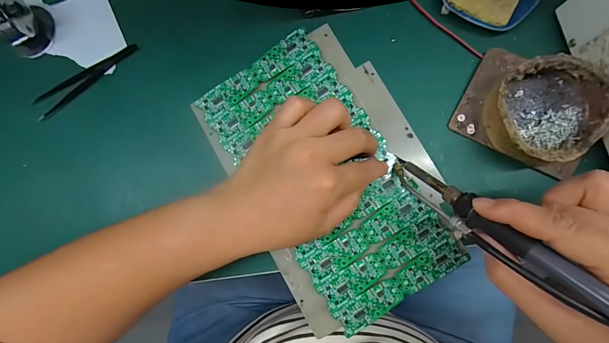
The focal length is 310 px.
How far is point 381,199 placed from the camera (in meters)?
0.279

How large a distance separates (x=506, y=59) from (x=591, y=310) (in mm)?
209

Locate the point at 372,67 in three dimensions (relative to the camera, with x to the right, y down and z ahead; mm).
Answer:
(64, -99, 296)

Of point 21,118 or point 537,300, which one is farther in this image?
point 21,118

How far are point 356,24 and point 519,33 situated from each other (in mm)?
146

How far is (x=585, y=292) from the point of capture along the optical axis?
0.173 metres

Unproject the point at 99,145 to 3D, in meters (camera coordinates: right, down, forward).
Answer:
(-0.217, -0.028, 0.322)

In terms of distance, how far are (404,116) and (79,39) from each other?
0.340 metres

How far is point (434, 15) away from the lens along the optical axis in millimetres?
297

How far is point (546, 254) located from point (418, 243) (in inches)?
3.87

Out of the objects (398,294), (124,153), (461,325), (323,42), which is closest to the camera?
(398,294)

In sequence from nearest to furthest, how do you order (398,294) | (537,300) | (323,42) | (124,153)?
1. (537,300)
2. (398,294)
3. (323,42)
4. (124,153)

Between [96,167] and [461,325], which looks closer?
[96,167]

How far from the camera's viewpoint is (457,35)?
11.57 inches

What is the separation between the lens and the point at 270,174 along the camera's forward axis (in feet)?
0.706

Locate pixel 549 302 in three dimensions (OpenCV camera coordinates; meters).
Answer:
(0.143, 0.076, 0.185)

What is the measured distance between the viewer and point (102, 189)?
0.322 metres

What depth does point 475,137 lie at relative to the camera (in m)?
0.284

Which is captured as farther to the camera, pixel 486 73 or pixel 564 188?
pixel 486 73

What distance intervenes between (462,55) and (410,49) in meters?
0.047

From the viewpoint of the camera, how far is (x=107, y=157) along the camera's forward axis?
12.77 inches

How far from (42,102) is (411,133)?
369mm

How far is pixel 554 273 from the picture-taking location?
18.4 cm
